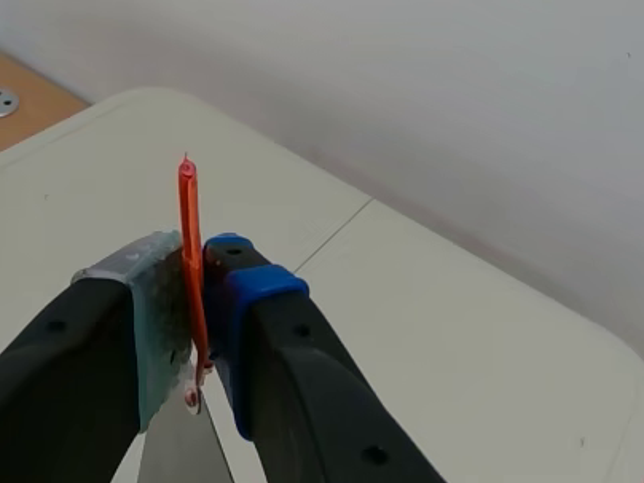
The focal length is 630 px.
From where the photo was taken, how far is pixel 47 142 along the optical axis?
535 millimetres

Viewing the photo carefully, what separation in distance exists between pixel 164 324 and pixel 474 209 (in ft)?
1.983

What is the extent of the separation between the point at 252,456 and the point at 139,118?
13.82 inches

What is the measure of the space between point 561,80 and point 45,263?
1.505 ft

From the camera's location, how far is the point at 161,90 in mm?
625

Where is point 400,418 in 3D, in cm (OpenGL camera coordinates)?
(5.1, -11.7, -41.9)

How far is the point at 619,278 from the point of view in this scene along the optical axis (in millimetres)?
638

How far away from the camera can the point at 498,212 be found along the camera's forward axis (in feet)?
2.203

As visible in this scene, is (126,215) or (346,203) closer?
(126,215)

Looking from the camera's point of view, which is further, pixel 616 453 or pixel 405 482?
pixel 616 453

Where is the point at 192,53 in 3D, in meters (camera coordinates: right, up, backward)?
(-0.165, 0.238, -0.777)

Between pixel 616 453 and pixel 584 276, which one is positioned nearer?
pixel 616 453

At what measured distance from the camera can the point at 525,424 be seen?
0.435 m

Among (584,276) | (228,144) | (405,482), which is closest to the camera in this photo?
(405,482)

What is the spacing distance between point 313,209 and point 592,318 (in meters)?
0.335

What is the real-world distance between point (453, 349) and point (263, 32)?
1.399ft

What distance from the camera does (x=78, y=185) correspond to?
0.509 metres

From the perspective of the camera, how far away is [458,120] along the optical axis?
0.638 meters

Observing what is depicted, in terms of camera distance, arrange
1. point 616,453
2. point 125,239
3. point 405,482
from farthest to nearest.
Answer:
point 125,239 > point 616,453 > point 405,482

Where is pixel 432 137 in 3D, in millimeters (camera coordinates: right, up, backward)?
(114, 108, -664)

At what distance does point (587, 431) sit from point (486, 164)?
0.293m

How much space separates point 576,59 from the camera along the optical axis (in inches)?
21.66

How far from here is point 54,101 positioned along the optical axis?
3.047 ft
